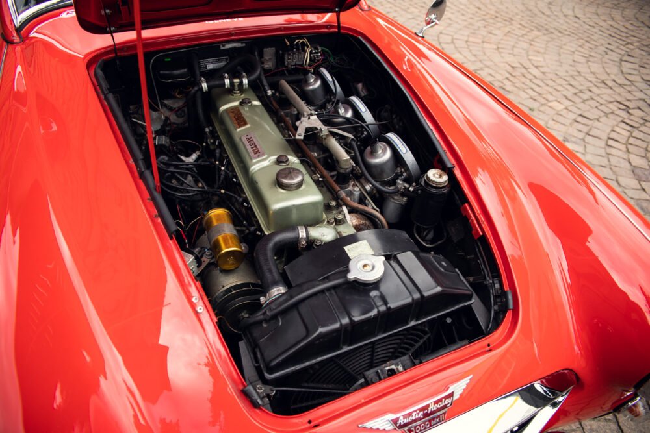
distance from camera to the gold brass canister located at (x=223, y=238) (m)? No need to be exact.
1.2
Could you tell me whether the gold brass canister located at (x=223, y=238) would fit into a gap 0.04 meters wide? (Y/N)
N
